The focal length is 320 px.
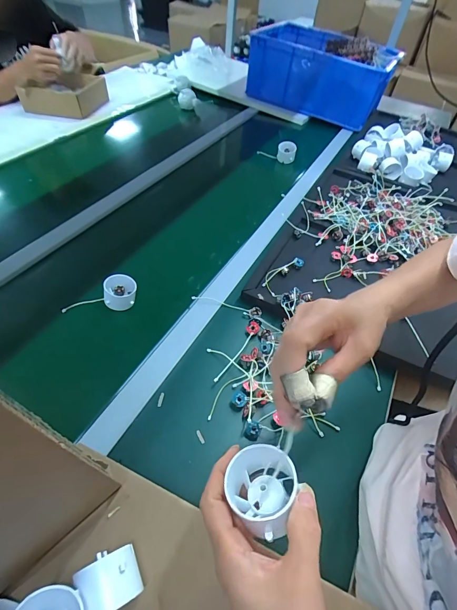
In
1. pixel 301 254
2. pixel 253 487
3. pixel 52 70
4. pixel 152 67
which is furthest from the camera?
pixel 152 67

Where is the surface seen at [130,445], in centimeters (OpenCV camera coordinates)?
(-11.9, 17.1, 38.4)

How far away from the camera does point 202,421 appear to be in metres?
0.416

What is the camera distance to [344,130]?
3.618 ft

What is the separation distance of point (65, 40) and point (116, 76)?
0.219 metres

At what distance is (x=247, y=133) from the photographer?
1.138m

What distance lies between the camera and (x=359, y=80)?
1052 mm

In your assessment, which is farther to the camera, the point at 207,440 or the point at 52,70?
the point at 52,70

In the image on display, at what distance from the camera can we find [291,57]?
1079 millimetres

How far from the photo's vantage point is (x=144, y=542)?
29.7 cm

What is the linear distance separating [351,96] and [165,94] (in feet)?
2.342

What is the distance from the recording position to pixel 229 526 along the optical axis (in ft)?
0.661

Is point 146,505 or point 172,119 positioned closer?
point 146,505

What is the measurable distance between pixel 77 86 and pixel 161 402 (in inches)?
48.97

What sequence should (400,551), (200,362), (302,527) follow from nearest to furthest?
1. (302,527)
2. (400,551)
3. (200,362)

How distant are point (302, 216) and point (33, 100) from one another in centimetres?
101.1

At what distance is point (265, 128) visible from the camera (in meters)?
1.179

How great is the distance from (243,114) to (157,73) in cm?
59.7

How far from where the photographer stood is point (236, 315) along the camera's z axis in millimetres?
539

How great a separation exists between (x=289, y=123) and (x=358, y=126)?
0.242 meters

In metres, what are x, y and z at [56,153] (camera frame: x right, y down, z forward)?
(-0.531, -0.468, 0.976)

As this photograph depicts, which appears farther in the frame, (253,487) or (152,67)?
(152,67)

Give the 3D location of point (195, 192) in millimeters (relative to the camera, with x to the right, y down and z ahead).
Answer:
(-132, -453, 1268)
